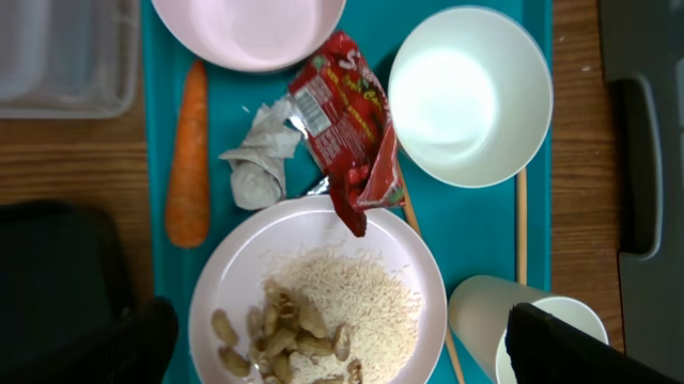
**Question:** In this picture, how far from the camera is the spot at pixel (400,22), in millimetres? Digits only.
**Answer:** 268

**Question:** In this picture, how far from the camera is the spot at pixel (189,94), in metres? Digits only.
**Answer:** 0.233

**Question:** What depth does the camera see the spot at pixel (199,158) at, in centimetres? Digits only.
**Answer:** 23.2

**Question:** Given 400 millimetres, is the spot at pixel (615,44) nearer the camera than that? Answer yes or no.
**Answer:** yes

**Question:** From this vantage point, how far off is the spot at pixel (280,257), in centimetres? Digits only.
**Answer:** 25.7

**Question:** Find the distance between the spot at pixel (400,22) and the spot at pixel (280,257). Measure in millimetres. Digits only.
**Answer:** 202

